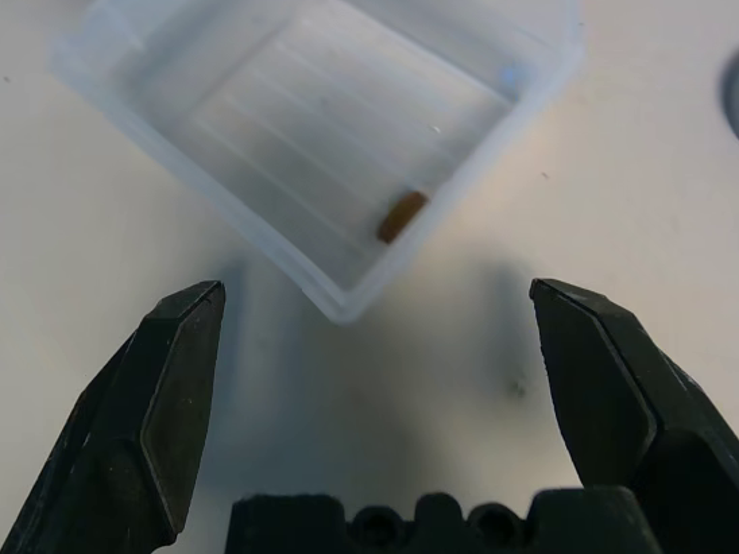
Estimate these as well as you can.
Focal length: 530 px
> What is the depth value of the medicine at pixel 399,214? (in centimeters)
16.4 centimeters
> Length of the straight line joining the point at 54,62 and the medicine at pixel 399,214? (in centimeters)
16.1 centimeters
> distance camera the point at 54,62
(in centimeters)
20.7 centimeters
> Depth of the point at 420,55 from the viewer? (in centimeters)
18.8 centimeters
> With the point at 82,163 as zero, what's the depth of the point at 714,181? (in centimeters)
-3.0 centimeters
